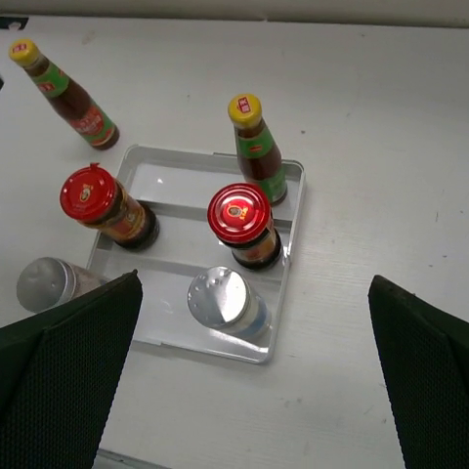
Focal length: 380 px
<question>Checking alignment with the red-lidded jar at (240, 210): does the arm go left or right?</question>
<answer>left</answer>
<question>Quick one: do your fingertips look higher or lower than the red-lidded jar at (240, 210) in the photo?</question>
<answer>lower</answer>
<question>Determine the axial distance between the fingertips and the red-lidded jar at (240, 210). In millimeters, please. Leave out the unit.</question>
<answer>192</answer>
